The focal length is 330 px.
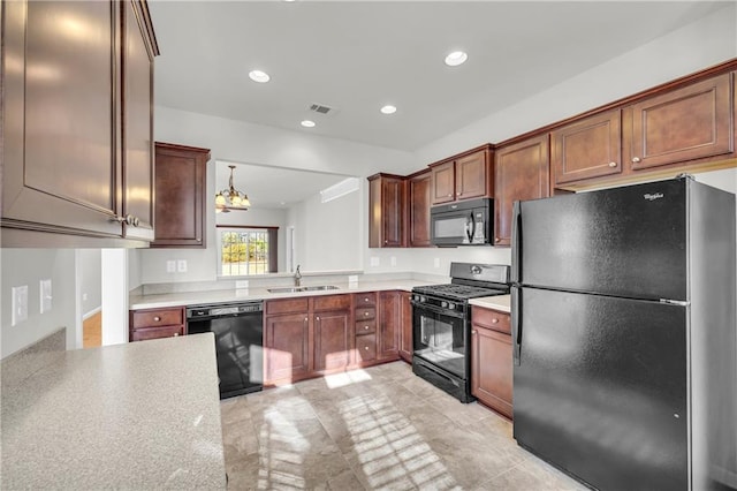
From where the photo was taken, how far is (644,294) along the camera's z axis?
1579 millimetres

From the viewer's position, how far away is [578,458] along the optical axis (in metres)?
1.83

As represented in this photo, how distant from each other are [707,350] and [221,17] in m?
3.20

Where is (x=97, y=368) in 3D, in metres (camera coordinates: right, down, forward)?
(-1.03, 0.47, 1.24)

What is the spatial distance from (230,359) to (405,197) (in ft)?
8.81

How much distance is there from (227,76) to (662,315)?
3241 mm

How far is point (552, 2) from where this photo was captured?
6.19 ft

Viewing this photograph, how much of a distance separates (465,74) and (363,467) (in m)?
2.94

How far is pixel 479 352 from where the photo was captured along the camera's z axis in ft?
8.84

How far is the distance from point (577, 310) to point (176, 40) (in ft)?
10.1

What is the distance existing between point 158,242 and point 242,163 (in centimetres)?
122

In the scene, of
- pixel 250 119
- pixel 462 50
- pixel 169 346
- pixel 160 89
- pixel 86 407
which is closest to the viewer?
pixel 86 407

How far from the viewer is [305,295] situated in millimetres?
3229

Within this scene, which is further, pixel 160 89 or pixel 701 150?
pixel 160 89

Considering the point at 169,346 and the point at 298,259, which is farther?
the point at 298,259

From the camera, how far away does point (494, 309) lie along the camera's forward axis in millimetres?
2543

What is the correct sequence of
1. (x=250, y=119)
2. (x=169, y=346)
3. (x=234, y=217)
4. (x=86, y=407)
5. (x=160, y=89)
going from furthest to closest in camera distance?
(x=234, y=217)
(x=250, y=119)
(x=160, y=89)
(x=169, y=346)
(x=86, y=407)

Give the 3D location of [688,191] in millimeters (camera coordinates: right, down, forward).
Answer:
(1431, -240, 1457)

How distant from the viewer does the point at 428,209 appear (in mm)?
3838

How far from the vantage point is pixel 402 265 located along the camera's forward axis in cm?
454

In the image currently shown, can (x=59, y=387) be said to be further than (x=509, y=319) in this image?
No

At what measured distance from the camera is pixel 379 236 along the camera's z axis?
407 cm

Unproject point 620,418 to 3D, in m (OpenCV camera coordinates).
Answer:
(1.28, 0.88, 1.66)
